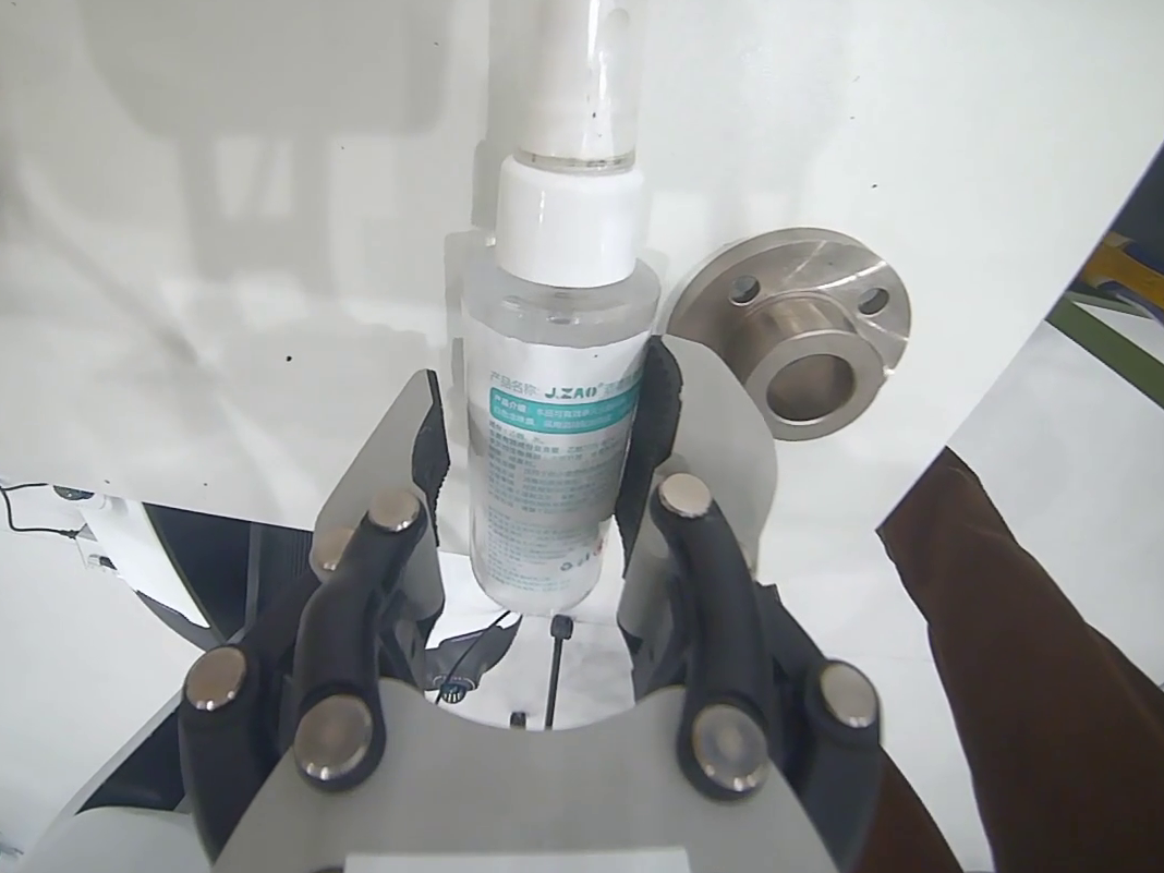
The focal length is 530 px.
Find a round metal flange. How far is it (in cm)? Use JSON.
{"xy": [803, 313], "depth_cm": 11.0}
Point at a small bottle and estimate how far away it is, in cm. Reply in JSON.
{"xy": [560, 301], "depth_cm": 8.9}
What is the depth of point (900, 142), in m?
0.10
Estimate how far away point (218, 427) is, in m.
0.16
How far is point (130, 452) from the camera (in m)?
0.17
